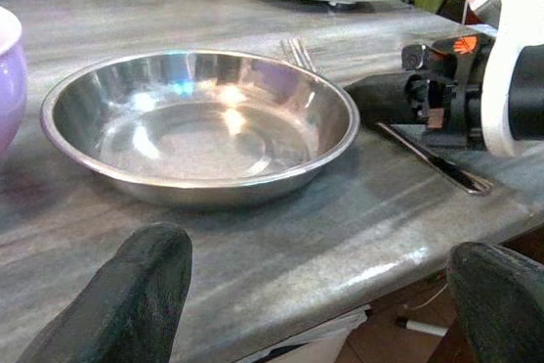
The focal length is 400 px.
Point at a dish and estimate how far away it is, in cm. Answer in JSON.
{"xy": [195, 124], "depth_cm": 24.3}
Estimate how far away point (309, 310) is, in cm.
15.9
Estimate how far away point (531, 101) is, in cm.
18.1
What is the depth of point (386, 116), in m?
0.251
